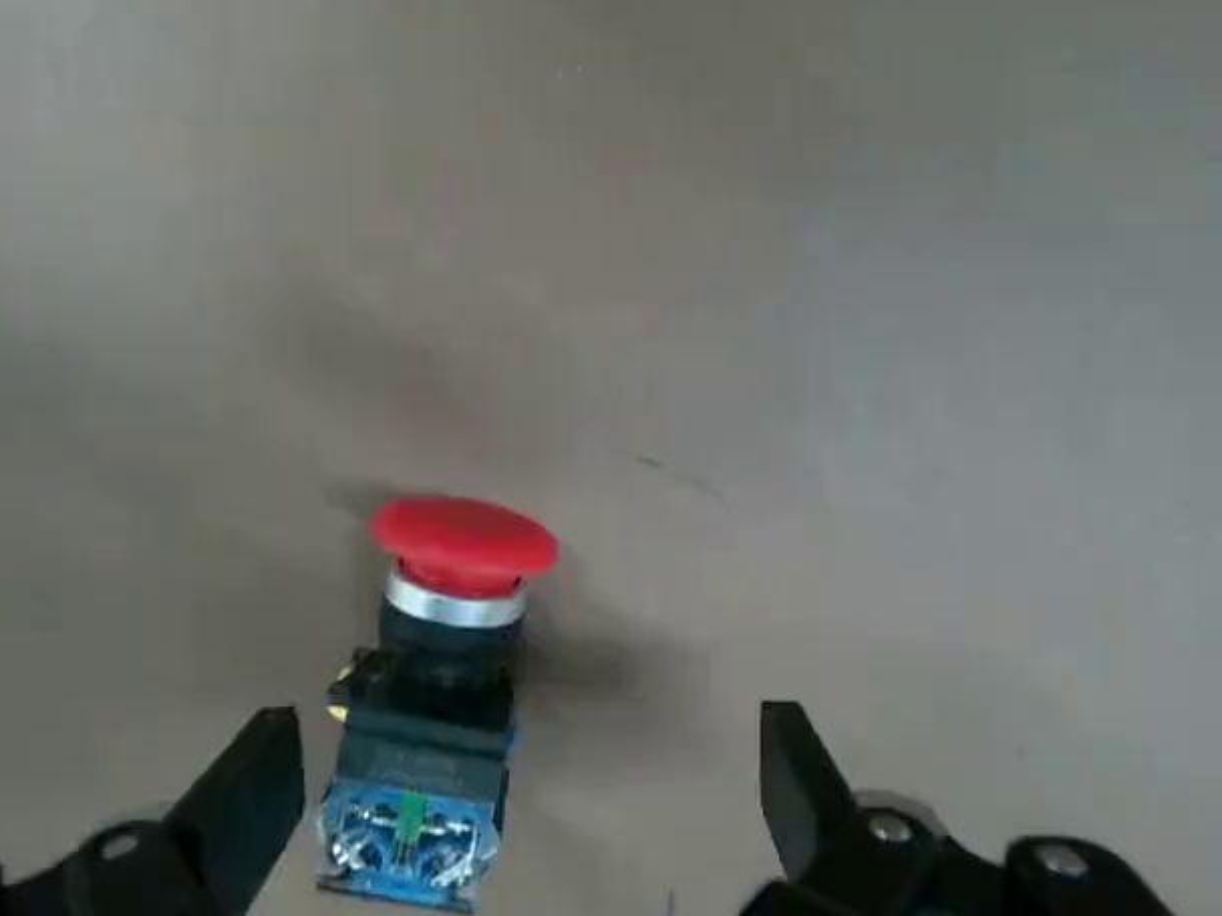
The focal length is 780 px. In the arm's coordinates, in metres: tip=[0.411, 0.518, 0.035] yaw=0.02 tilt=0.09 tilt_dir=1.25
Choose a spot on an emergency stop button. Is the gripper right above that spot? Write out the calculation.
Emergency stop button: at (435, 693)
Going straight down, the gripper lands at: (540, 674)
Error right in the picture ≈ -0.019 m
Error up in the picture ≈ 0.005 m (as if seen from straight overhead; perspective puts the point's pixel below the landing spot)
Picture right, in the arm's axes = (cos(yaw), sin(yaw)) = (cos(0.02), sin(0.02)) = (1.000, 0.020)
Picture up, in the arm's axes = (-sin(yaw), cos(yaw)) = (-0.020, 1.000)
Move = error right * picture right + error up * picture up = -0.019 * (1.000, 0.020) + 0.005 * (-0.020, 1.000) = (-0.019, 0.005) m
Goal = tip + move = (0.411, 0.518) + (-0.019, 0.005) = (0.392, 0.523) m
Distance to move = sqrt((-0.019)^2 + 0.005^2) = 0.01965 m
Lined up (within 0.02 m)? 0.01965 < 0.02, so yes
